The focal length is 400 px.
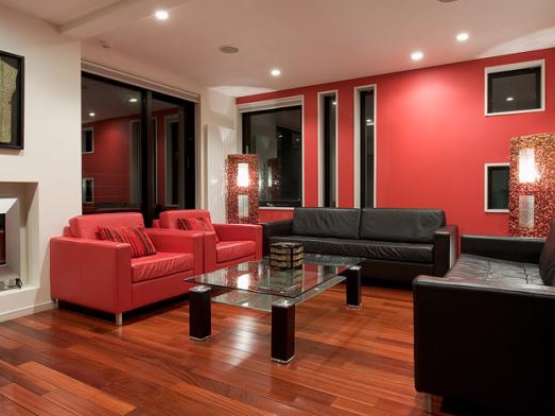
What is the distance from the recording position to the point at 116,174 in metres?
5.24

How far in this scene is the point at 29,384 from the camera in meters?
2.27

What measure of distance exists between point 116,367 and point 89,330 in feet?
2.82

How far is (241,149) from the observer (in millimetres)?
7054

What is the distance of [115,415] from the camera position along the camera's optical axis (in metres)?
1.98

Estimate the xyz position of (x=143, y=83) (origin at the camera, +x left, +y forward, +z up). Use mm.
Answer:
(1807, 5268, 1684)

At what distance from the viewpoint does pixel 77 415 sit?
77.6 inches

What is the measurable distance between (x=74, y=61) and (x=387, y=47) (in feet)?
11.3

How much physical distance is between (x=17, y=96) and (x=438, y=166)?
16.2 feet

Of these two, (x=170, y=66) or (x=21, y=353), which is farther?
(x=170, y=66)

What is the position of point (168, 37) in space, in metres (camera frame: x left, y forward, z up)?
(1.20, 4.29, 1.87)

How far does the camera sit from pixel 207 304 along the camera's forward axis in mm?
2998

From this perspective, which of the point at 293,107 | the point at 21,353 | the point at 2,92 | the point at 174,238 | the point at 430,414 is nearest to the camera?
the point at 430,414

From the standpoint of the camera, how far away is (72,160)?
403 centimetres

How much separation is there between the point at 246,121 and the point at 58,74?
363 cm

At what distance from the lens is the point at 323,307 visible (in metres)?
3.88

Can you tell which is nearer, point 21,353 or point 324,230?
point 21,353

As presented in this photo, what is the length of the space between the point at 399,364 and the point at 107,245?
7.95ft

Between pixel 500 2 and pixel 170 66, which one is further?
pixel 170 66

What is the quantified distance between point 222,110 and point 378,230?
325 cm

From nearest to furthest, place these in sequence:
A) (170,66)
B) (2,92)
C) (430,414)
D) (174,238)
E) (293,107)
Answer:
1. (430,414)
2. (2,92)
3. (174,238)
4. (170,66)
5. (293,107)

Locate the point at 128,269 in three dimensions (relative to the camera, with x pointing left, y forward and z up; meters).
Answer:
(1.26, 3.33, -0.51)

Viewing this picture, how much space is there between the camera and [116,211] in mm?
5206
